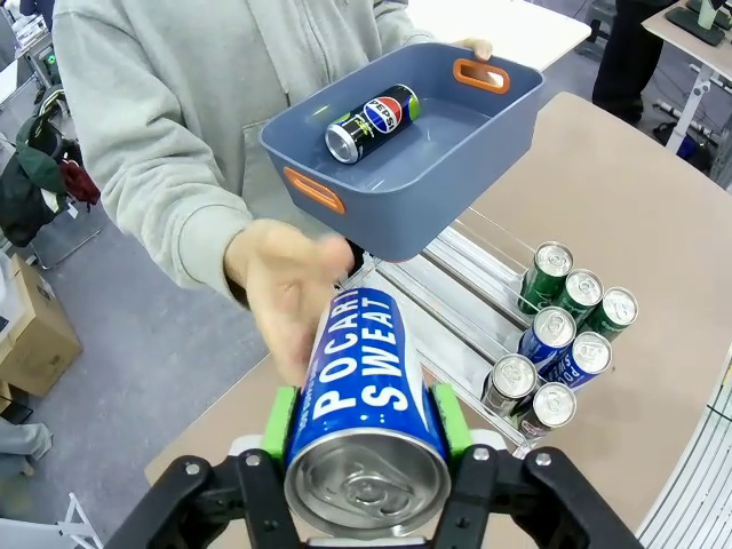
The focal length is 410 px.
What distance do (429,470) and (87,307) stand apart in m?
2.23

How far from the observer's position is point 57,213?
67.75 inches

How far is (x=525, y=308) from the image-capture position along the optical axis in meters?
0.58

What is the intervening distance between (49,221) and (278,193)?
1.93m

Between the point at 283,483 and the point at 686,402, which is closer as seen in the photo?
the point at 283,483

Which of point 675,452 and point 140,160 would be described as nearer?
point 140,160

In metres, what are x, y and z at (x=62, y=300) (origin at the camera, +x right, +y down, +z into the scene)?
(-1.685, 0.124, 1.826)

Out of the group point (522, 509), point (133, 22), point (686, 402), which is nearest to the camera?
point (522, 509)

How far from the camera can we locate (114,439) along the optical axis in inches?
55.59

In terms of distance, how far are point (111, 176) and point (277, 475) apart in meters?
0.45

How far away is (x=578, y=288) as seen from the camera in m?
0.46

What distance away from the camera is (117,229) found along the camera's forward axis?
2.03 m

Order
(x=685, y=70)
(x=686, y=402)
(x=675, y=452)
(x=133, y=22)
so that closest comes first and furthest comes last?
(x=133, y=22)
(x=675, y=452)
(x=686, y=402)
(x=685, y=70)

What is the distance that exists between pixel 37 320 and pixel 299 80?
1.65 metres

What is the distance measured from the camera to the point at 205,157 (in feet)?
1.47

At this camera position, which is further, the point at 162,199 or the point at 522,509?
the point at 162,199

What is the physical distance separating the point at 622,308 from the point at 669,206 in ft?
1.36

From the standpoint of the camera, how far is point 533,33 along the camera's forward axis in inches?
40.50

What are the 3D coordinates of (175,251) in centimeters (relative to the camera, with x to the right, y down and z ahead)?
(-18.5, -2.6, 36.7)

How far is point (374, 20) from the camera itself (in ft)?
1.82

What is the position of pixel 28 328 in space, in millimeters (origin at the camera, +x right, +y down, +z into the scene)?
(-1457, 219, 1322)

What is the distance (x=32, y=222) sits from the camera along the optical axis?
1.63m

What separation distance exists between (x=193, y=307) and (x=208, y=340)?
190 mm
